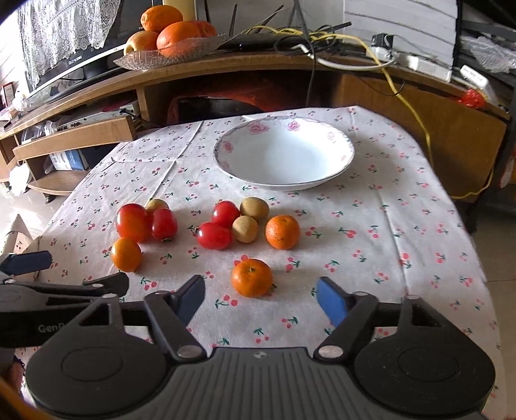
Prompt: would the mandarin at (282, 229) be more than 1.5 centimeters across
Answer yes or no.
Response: Yes

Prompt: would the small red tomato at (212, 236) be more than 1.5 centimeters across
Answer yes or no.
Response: Yes

